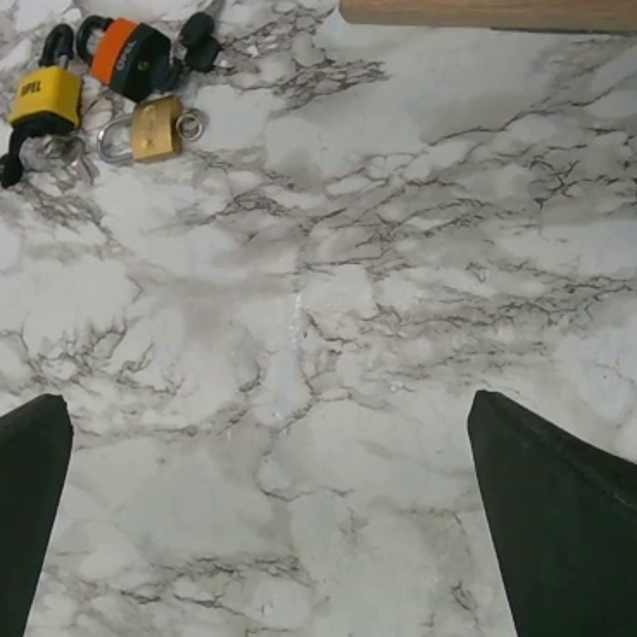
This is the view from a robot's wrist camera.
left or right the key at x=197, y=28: Left.
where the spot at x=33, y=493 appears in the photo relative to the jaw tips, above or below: Below.
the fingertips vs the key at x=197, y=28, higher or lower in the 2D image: Lower.
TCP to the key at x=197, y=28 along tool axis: 31.9 centimetres.
